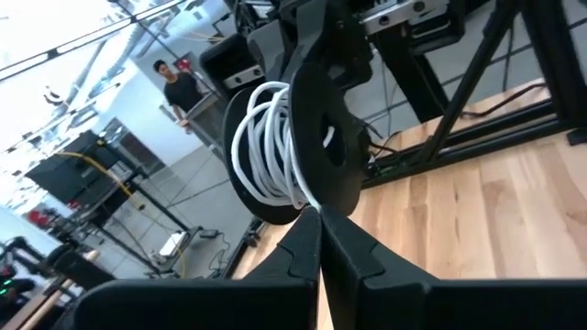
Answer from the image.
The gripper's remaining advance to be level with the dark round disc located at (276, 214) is 2.6 centimetres.
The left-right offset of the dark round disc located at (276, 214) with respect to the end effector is 1.9 centimetres left.
